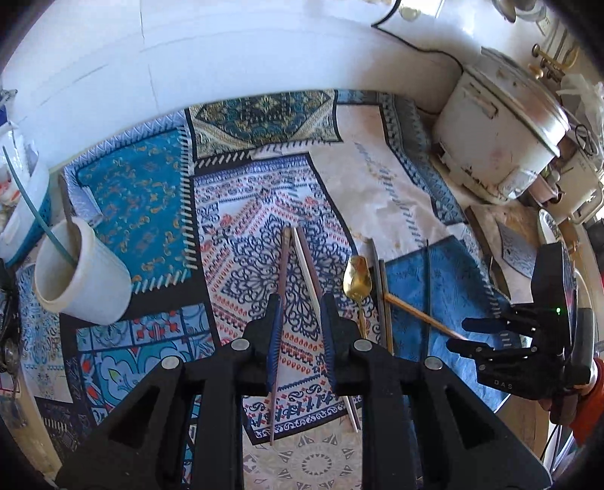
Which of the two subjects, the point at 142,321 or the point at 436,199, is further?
the point at 436,199

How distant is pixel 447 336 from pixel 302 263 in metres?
0.208

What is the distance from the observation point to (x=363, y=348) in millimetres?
75

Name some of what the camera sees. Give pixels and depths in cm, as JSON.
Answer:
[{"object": "patterned cloth", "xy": [159, 196], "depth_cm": 26.6}]

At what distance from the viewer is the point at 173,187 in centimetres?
27.6

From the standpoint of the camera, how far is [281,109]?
0.328 meters

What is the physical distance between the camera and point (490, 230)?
31.2 cm

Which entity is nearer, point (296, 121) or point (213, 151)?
point (213, 151)

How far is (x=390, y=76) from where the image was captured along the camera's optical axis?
0.325m

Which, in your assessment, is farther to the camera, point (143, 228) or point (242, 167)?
point (242, 167)

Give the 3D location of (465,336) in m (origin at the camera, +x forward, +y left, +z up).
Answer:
(0.237, -0.220, -0.126)

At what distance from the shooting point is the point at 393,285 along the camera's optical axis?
10.14 inches

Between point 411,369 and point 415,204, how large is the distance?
30.0 cm

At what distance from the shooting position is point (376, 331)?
0.755 ft

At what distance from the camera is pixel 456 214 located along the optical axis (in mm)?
336

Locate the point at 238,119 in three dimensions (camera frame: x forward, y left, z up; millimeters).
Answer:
(320, 102, 195)

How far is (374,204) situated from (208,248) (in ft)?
0.726

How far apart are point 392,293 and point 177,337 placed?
9.46 inches
